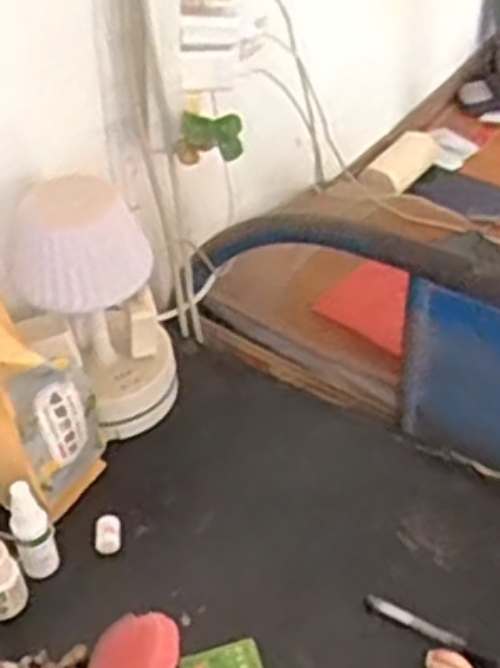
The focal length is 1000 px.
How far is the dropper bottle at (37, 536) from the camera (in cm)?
78.4
